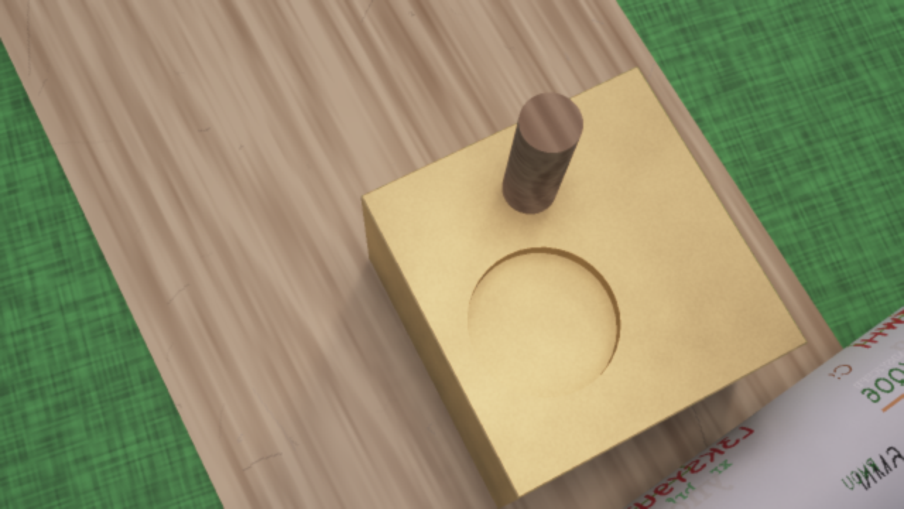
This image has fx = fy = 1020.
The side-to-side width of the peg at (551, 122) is 1.5 cm.
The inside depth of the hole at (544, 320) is 0.6 cm.
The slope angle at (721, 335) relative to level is 0°.
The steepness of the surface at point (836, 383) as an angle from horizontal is 54°.
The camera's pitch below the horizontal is 73°.
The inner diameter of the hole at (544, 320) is 4.1 cm.
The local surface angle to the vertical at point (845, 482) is 89°.
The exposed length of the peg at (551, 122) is 4.5 cm.
